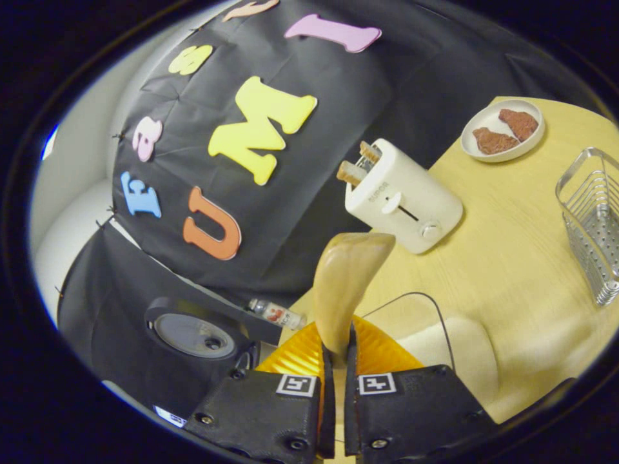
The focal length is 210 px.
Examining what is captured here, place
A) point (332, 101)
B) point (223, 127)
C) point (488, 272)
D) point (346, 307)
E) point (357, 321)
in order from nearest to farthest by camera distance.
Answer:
point (346, 307)
point (357, 321)
point (488, 272)
point (332, 101)
point (223, 127)

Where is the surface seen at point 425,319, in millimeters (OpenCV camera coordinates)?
(155, 137, 228)

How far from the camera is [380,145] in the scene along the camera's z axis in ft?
1.069

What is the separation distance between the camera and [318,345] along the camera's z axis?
99 mm

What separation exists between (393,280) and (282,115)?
23.57 inches

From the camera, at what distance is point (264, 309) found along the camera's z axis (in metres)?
0.576

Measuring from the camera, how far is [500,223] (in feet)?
0.625

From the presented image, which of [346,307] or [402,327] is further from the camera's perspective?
[402,327]

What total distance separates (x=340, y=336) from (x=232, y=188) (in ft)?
2.374

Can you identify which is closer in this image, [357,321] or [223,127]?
[357,321]

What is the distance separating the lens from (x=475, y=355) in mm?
115

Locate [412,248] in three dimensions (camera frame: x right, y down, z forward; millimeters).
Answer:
(172, 31, 320)

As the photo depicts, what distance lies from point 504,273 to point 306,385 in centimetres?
24.1

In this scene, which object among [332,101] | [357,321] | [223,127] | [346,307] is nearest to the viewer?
[346,307]

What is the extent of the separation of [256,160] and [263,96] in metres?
0.252

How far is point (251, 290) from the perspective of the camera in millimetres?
957

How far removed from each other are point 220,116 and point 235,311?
3.324 ft

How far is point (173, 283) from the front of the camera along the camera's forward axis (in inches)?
36.73

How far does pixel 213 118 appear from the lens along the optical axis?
59.1 cm

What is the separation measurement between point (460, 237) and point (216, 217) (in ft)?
2.655

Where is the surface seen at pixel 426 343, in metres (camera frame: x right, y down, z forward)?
(0.129, 0.146, 0.177)

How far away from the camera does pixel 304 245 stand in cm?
76.5

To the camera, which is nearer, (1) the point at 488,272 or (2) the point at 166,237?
(1) the point at 488,272
